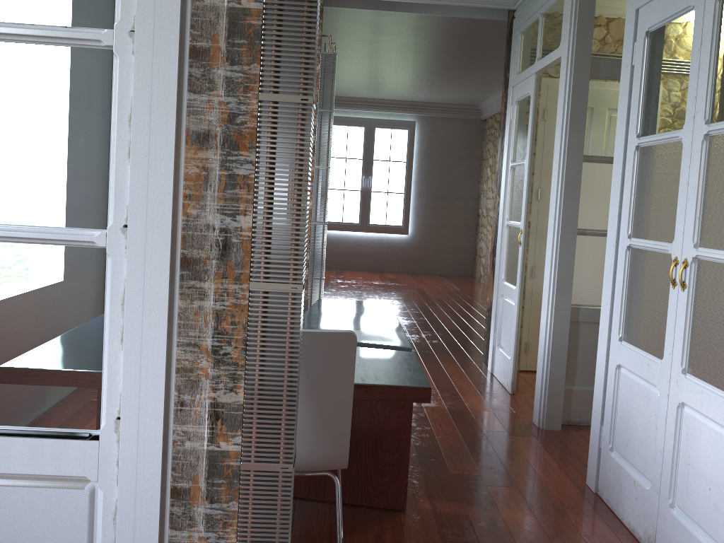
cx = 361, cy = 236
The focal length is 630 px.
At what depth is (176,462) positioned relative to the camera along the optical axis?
138 centimetres

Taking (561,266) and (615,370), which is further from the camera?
(561,266)

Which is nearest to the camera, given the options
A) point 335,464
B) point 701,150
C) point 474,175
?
point 335,464

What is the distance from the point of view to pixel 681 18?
241 cm

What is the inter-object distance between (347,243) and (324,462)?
9239 millimetres

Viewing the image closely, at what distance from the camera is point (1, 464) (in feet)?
4.54

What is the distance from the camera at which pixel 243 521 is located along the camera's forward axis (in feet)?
4.48

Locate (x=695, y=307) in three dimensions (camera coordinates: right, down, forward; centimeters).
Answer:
(117, 25, 220)

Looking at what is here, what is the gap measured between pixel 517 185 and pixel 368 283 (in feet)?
17.0

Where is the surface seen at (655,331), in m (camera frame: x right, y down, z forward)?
(1.16, 0.38, 2.47)

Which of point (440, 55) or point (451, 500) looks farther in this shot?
point (440, 55)

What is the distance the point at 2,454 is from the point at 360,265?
32.0ft

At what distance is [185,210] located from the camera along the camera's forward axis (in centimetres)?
134

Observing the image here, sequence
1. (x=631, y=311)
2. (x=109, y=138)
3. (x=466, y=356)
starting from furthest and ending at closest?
1. (x=466, y=356)
2. (x=631, y=311)
3. (x=109, y=138)

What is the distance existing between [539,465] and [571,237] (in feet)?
4.17

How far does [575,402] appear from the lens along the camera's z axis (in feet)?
12.3

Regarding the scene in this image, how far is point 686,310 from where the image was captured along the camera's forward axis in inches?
88.0

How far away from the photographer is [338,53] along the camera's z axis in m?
7.53

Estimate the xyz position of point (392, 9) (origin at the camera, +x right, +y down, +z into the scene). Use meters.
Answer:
(0.25, -1.81, 4.99)

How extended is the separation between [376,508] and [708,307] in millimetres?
1509

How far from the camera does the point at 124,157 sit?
1351mm

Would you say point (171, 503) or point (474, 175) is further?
point (474, 175)

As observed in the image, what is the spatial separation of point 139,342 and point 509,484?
2146mm
